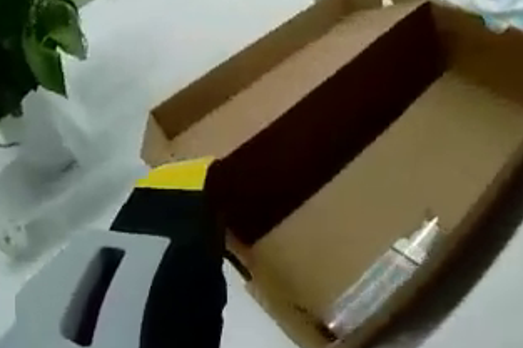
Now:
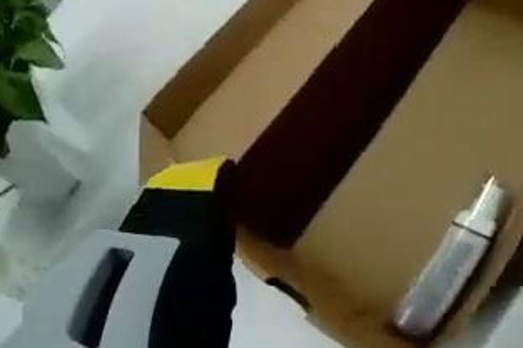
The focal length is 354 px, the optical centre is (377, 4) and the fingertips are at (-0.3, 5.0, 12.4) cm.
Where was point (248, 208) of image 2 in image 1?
[230, 207]
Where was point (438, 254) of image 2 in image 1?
[372, 271]
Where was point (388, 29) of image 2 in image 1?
[368, 80]
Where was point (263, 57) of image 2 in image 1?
[263, 87]
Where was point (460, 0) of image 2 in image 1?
[441, 66]
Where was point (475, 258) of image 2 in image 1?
[402, 279]
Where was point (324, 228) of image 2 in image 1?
[282, 235]
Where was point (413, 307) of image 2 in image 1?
[345, 310]
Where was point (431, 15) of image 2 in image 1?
[412, 76]
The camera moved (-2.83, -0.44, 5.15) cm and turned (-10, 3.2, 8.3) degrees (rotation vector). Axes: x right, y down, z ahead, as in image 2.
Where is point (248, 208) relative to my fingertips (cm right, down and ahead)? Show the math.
In image 1: (230, 207)
Lens distortion: too large to triangulate
Depth ≈ 19.6 cm
Right of the camera ≈ -8.6 cm
Down from the camera ≈ 13.6 cm
Offset = (right, down, depth) − fingertips = (-8.6, 13.6, 19.6) − (-0.3, 5.0, 12.4) = (-8.3, 8.6, 7.2) cm
Is that point where the fingertips would close? no
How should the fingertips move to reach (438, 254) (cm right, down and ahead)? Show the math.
In image 1: (372, 271)
Lens distortion: too large to triangulate
Depth ≈ 17.5 cm
Right of the camera ≈ 3.8 cm
Down from the camera ≈ 15.4 cm
Offset = (right, down, depth) − fingertips = (3.8, 15.4, 17.5) − (-0.3, 5.0, 12.4) = (4.1, 10.4, 5.1) cm
Is that point where the fingertips would close? no
